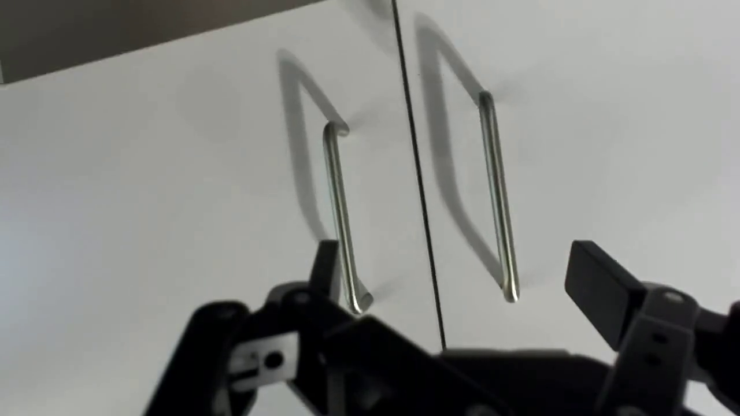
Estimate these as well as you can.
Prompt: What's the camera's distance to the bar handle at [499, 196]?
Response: 21.9 cm

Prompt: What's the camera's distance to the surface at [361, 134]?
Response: 25.5 cm

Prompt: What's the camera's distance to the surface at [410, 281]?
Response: 25.7 cm

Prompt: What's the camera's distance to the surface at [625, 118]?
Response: 23.4 cm

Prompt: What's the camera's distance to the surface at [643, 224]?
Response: 23.7 cm

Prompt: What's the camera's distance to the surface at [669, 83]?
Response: 22.9 cm

